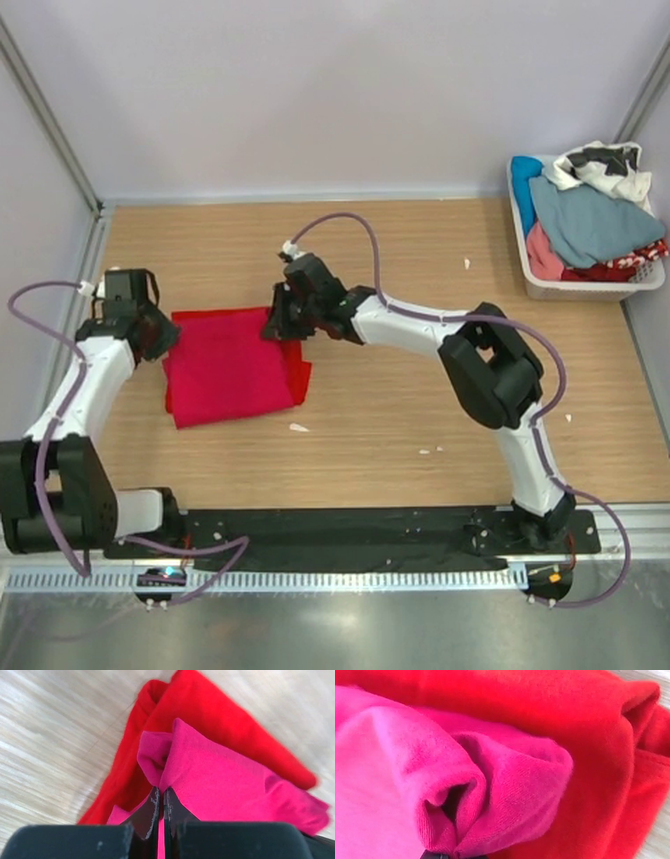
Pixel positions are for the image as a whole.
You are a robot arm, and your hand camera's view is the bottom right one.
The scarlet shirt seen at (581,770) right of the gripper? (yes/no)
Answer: yes
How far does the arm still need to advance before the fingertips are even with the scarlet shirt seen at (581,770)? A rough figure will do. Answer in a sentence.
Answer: Measured along the approach axis, the fingertips are short of the scarlet shirt seen at (581,770) by 2 centimetres.
